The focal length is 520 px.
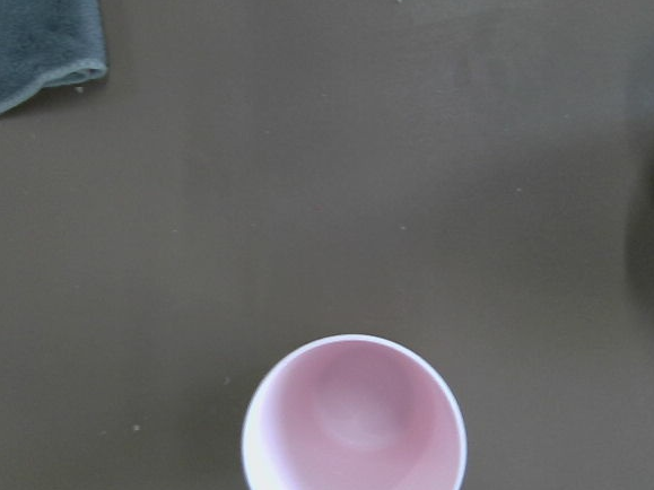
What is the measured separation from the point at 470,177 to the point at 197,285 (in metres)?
0.148

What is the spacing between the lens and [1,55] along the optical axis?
10.88 inches

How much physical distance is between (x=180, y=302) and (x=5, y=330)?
9.9 cm

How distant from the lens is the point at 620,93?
9.89 inches

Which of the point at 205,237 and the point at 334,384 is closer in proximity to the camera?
the point at 334,384

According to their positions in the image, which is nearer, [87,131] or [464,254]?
[464,254]

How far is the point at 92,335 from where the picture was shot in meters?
0.274

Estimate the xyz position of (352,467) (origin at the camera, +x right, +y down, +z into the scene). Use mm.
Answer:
(11, 98, 230)

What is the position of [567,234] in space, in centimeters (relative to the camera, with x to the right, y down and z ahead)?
(11.5, -0.5, 25.1)

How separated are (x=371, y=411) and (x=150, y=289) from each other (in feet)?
0.420

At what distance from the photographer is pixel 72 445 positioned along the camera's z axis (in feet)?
0.892

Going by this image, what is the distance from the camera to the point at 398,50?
0.265 metres

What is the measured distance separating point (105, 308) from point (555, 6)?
0.900 ft

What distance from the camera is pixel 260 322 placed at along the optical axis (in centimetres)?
26.5

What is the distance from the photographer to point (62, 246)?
0.913ft

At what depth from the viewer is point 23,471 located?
274 mm

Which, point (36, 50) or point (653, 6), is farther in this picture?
point (36, 50)

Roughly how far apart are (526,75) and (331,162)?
0.343 feet

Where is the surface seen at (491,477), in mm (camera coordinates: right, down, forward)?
(79, 111, 249)

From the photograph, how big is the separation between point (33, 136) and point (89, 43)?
0.059m

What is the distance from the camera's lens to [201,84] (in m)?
0.275
